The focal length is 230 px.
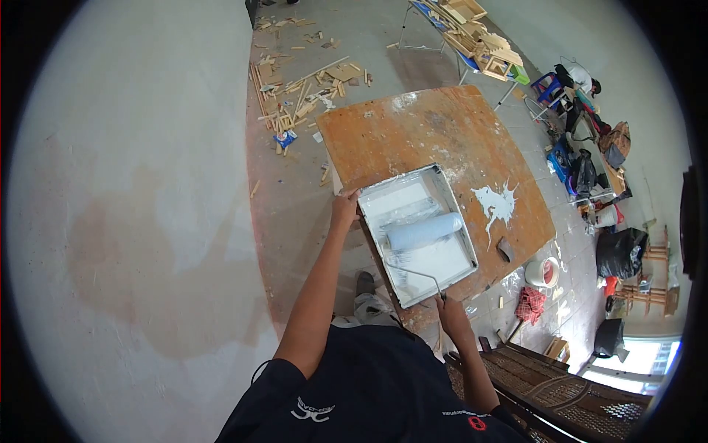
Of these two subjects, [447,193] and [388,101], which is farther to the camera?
[388,101]

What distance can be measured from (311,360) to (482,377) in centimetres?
38.6

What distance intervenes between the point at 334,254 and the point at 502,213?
64.1cm

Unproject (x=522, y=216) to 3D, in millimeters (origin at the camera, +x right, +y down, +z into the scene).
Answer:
(664, -23, 699)

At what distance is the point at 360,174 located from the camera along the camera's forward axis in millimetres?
699

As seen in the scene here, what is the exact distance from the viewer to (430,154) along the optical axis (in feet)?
2.400

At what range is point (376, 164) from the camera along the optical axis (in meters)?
0.713

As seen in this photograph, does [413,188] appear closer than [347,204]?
No

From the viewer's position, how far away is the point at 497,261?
666 millimetres

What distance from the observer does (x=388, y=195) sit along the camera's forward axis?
27.07 inches

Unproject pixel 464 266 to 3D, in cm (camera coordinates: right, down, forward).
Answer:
(33.6, 13.2, 61.7)

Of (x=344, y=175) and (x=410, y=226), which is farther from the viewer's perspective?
(x=344, y=175)

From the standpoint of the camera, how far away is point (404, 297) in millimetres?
608

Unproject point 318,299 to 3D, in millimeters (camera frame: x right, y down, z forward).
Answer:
(-61, 133, 377)

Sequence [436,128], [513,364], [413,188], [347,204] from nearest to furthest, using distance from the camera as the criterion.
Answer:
[347,204]
[413,188]
[436,128]
[513,364]

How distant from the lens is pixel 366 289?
1.373m

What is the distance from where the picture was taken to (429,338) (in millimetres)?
1292

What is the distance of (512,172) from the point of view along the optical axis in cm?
73.2

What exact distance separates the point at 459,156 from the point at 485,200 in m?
0.185

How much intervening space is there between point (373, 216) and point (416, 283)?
0.757ft

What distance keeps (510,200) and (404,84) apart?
151.0cm

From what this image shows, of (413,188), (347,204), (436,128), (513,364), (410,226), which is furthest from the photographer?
(513,364)

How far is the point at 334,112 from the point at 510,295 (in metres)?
1.767
